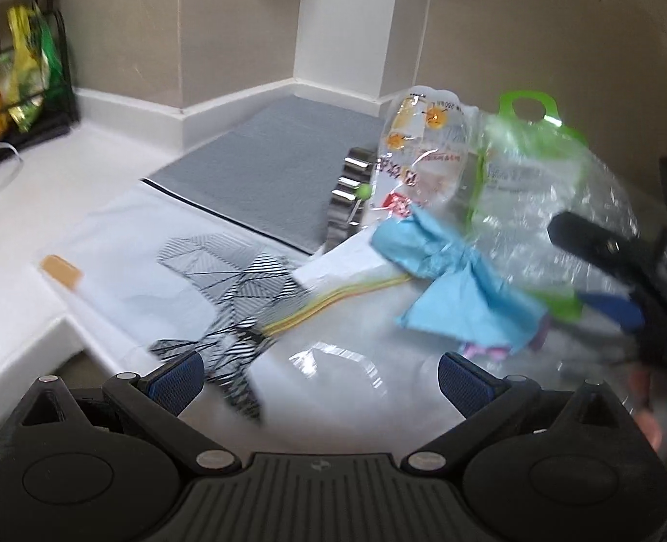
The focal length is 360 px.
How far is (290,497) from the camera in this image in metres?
0.05

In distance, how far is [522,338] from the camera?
0.604 feet

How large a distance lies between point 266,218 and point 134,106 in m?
0.28

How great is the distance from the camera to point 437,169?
30.2 cm

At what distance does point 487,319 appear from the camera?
0.18m

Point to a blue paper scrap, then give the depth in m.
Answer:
(457, 283), 0.197 m

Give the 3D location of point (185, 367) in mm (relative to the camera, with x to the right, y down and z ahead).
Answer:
(-54, 35, 121)

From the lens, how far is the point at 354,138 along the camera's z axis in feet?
1.42

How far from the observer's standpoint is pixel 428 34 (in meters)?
0.49

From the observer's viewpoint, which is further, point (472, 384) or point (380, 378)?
point (380, 378)

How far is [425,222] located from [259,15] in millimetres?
360

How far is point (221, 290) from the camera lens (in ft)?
0.76

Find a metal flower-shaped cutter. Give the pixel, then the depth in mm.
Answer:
(353, 192), 252 mm

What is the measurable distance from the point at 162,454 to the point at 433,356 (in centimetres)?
18.6

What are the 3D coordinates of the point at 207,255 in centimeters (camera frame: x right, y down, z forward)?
(-9.4, -1.1, 25.6)

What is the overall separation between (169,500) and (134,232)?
267mm

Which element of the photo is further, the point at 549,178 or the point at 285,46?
the point at 285,46

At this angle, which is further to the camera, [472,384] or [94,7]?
[94,7]

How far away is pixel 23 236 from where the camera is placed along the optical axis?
0.26m

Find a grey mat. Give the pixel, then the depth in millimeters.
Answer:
(278, 167), 366 millimeters
